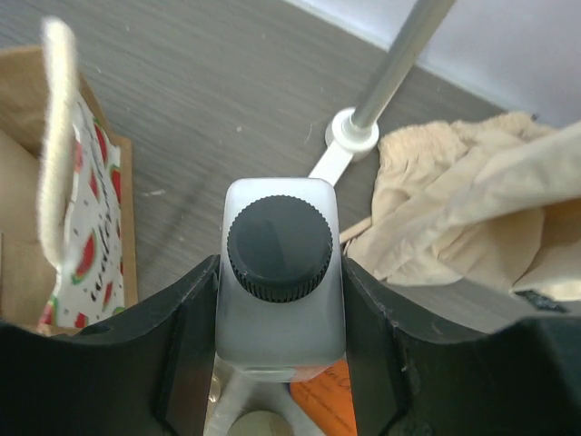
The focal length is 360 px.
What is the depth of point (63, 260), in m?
0.215
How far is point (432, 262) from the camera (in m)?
0.278
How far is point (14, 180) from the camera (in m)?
0.361
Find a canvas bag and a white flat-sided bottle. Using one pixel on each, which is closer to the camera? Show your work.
Canvas bag: at (61, 152), depth ≈ 16.2 cm
White flat-sided bottle: at (279, 312), depth ≈ 12.6 cm
Depths: 12.6 < 16.2
Closer: white flat-sided bottle
